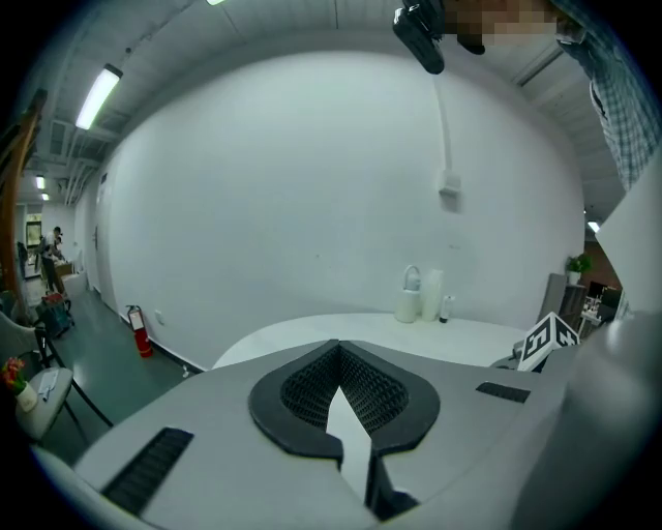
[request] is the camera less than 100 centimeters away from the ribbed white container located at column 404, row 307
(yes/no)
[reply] Yes.
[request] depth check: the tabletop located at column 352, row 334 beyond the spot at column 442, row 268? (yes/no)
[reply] No.
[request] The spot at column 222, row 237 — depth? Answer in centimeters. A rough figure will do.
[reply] 64 centimeters.
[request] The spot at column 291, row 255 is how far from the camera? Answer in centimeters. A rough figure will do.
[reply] 63 centimeters.
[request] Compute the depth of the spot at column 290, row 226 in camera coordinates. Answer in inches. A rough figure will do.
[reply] 24 inches.
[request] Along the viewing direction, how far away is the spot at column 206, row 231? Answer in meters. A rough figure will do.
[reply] 0.64 meters.
